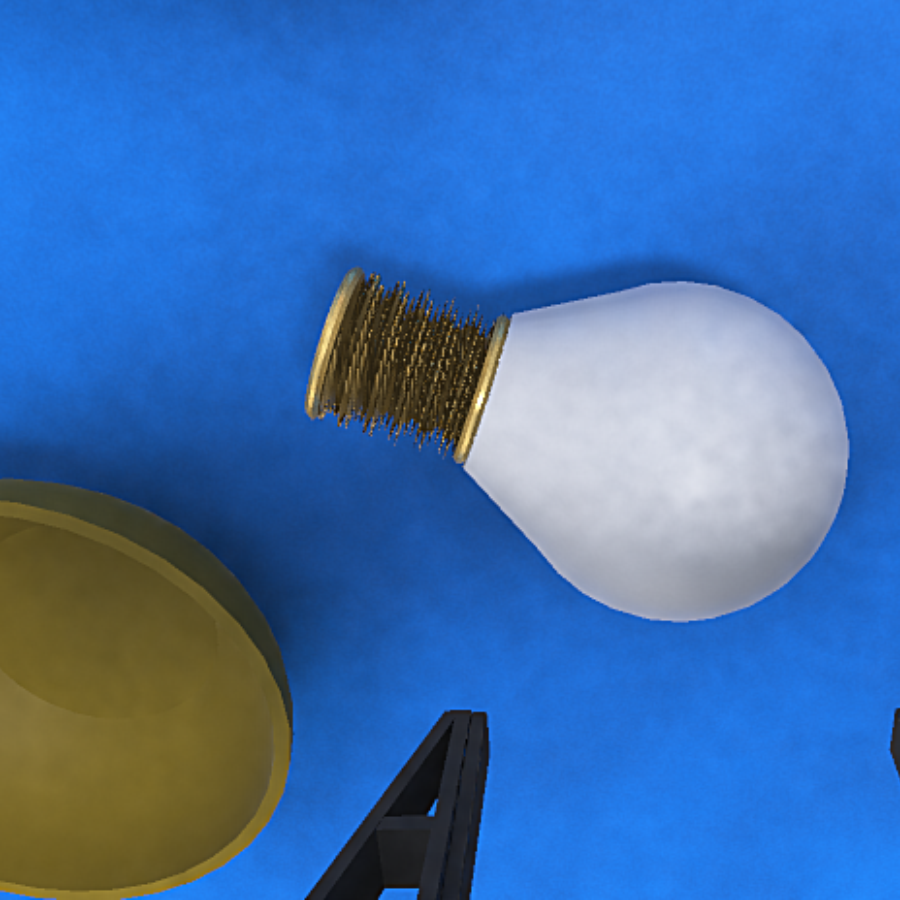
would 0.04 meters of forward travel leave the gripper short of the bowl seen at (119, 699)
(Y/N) Y
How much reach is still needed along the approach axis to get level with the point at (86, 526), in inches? 2.3 inches
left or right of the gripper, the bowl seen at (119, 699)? Left
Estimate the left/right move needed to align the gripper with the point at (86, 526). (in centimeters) Left 9.6 centimeters
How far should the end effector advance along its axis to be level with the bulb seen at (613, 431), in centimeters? 4.1 centimeters
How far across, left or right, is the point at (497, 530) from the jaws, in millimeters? Left 32 millimeters
